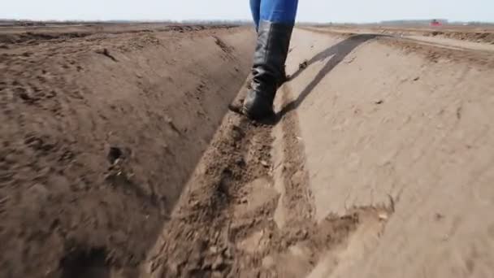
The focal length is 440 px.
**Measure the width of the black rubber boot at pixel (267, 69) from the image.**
approximately 12 cm

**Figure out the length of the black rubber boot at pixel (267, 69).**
approximately 38 cm

